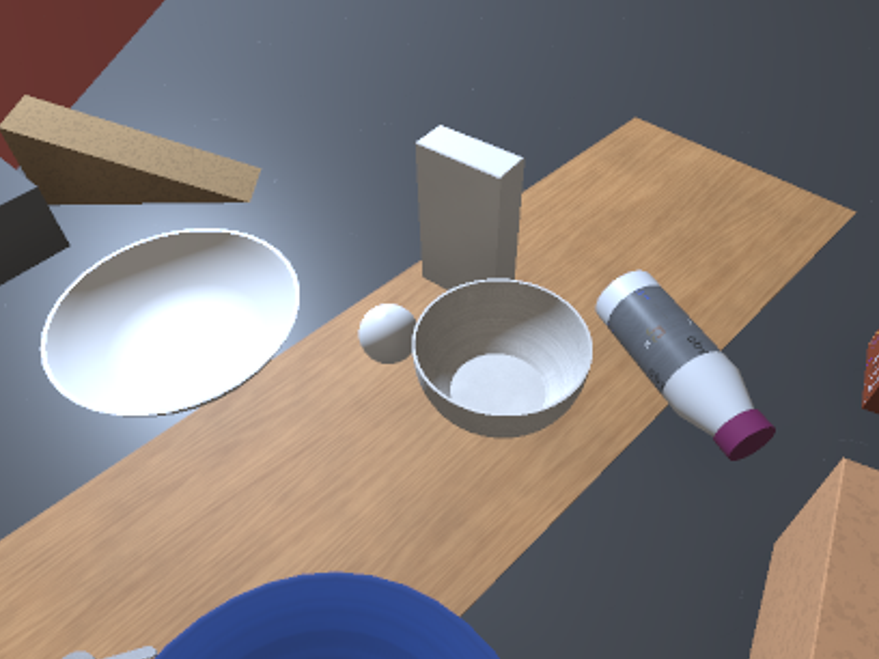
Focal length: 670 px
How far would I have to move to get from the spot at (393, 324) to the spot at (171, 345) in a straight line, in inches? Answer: 6.4
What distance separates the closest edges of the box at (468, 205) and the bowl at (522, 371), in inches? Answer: 0.7
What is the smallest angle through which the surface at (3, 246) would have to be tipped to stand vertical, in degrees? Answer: 0
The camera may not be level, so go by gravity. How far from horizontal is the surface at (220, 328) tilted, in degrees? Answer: 0
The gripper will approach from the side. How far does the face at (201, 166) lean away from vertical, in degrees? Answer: 67
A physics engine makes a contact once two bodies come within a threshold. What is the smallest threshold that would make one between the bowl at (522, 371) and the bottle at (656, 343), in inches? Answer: 1.4
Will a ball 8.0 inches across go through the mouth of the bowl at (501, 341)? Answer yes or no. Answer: no
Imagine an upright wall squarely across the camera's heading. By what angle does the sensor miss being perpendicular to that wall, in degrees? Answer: 41
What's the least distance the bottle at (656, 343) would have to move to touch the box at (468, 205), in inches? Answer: 2.4
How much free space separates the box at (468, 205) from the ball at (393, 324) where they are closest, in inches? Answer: 2.0
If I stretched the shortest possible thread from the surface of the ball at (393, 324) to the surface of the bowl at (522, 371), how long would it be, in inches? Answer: 0.4
